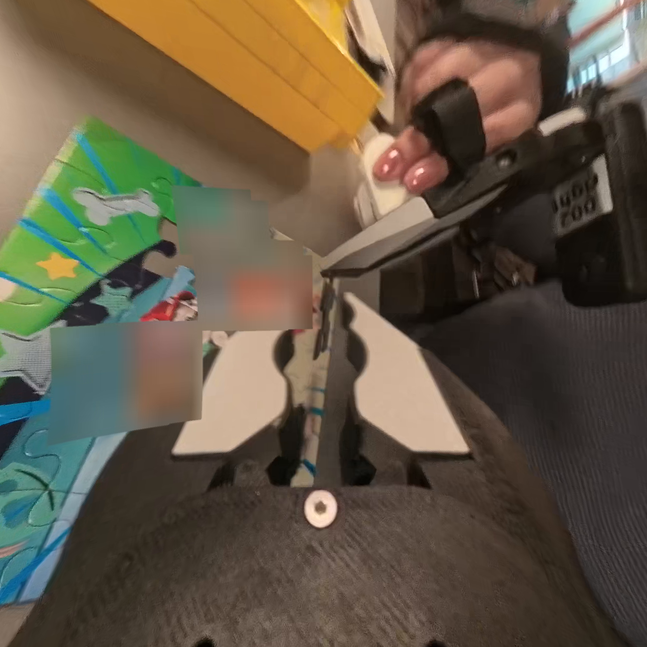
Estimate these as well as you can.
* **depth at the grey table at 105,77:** 19.2 cm.
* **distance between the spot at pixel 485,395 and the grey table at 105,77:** 43.2 cm.
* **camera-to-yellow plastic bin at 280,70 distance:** 23.1 cm.
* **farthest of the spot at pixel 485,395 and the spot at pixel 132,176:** The spot at pixel 485,395.
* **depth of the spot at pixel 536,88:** 14.0 cm.
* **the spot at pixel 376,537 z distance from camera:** 4.7 cm.
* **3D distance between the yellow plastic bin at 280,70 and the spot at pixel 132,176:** 15.4 cm.
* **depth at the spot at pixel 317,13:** 20.6 cm.
